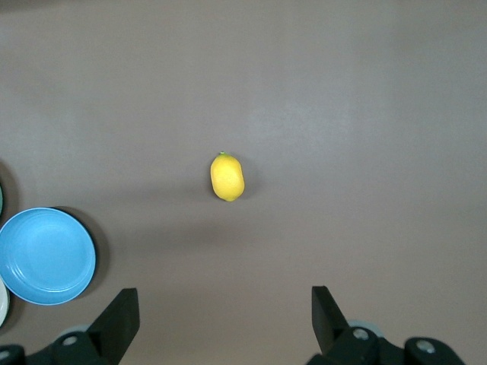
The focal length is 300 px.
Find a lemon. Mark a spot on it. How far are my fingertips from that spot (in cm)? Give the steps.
Where the fingertips would meet: at (226, 290), depth ≈ 16.4 cm
Lemon: at (225, 170), depth ≈ 51.3 cm
Ahead = object depth - fingertip depth = 51.3 - 16.4 = 34.9 cm
Right of the fingertips ≈ -2.4 cm
Down from the fingertips ≈ -8.2 cm
Straight-line distance = sqrt(ahead^2 + right^2 + down^2) = sqrt(34.9^2 + (-2.4)^2 + (-8.2)^2) = 35.9 cm
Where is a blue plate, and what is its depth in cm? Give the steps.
Location: (48, 258)
Edge pixels: (47, 208), (47, 304)
Apparent size = 304 - 208 = 96 px
Physical size ≈ 19.5 cm
Distance from the camera = focal length * physical size / apparent size = 300 * 19.5 / 96 = 60.9 cm
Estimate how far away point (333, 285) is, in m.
0.60
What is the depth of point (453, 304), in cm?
59.9
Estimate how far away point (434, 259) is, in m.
0.59
